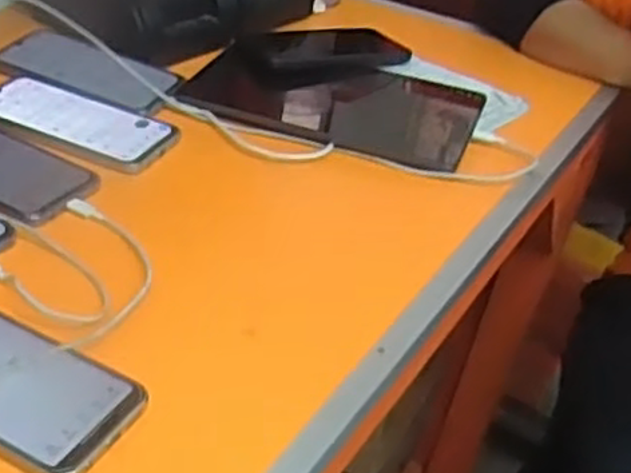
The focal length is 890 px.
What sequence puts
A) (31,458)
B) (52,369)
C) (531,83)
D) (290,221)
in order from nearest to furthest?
1. (31,458)
2. (52,369)
3. (290,221)
4. (531,83)

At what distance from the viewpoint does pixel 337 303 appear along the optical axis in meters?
0.586

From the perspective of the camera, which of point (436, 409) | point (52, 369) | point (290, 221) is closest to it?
point (52, 369)

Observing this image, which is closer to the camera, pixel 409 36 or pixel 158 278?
pixel 158 278

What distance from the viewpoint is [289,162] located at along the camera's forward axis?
0.725m

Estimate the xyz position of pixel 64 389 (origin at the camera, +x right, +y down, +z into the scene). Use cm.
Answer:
(-13.8, 8.4, 47.5)

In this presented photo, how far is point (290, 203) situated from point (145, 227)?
114 mm

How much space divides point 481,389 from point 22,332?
776 millimetres

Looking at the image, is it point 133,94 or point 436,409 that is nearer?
point 133,94

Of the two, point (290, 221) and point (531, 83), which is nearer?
point (290, 221)

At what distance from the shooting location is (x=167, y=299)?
0.556m

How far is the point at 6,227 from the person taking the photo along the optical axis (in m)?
0.597

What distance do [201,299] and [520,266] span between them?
23.51 inches

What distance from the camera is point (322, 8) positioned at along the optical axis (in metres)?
1.026

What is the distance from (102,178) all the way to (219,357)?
0.211 meters

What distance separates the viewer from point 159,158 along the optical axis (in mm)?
704

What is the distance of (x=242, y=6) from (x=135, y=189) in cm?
32.7

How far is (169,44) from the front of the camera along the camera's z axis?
877 mm

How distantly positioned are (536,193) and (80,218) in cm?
36.5

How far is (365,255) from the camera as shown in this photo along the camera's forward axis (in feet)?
2.067

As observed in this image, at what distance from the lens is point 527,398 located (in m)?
1.444

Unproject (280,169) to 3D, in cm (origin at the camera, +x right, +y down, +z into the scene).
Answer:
(-2.9, -5.3, 71.2)

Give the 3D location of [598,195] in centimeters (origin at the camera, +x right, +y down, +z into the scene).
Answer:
(48.7, -6.9, 163.6)
